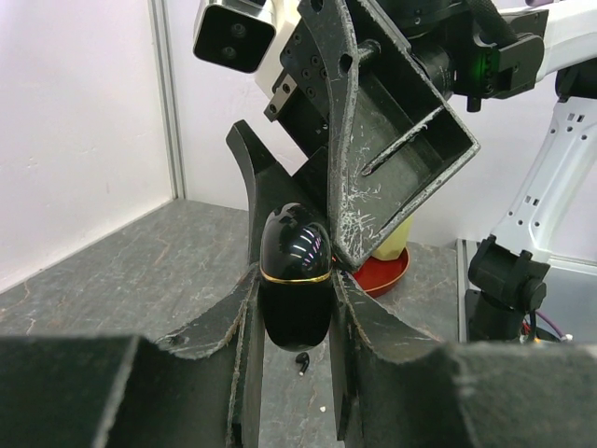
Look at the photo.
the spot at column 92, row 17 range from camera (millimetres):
691
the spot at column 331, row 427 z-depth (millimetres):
401
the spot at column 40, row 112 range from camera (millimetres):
632
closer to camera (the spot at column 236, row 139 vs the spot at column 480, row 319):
spot at column 236, row 139
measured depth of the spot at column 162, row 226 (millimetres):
825
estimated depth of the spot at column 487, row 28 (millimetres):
243
